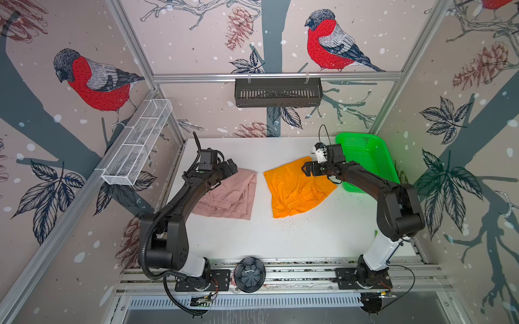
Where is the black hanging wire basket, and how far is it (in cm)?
(256, 94), 107.6 cm
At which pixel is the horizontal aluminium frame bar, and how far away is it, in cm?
(158, 77), 92.9 cm
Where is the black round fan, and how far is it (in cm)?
(250, 272), 75.2 cm
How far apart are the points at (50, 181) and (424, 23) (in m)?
1.376
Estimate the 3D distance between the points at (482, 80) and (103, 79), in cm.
123.2
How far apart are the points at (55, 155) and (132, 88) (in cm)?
42.0
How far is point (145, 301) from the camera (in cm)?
70.9
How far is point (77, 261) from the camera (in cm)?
58.8
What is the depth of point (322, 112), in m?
1.143
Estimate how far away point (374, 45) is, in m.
0.853
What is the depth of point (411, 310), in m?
0.692
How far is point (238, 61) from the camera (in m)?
0.914
